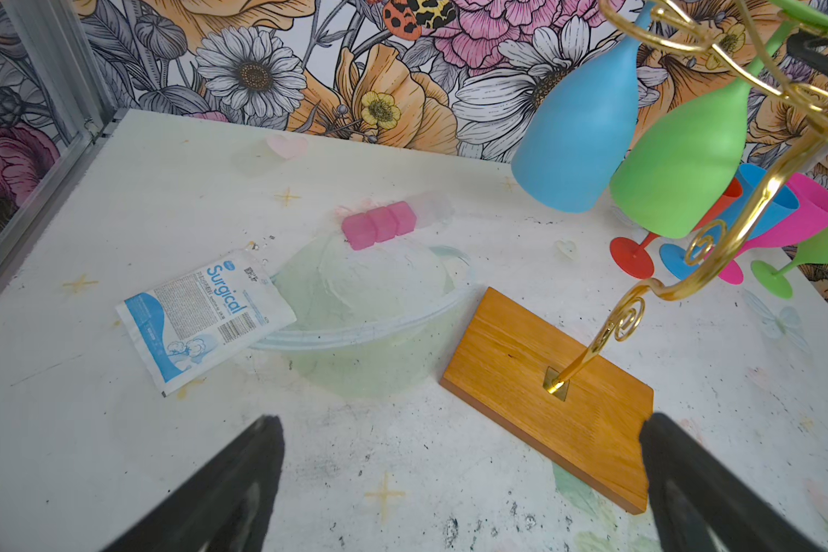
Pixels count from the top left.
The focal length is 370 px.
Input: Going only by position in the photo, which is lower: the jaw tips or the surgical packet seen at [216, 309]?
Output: the jaw tips
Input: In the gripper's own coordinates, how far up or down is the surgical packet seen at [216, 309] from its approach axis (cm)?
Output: down: 12.9
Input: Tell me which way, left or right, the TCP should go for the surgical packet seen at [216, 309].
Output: left
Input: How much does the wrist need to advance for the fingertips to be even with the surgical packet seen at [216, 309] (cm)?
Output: 21.2
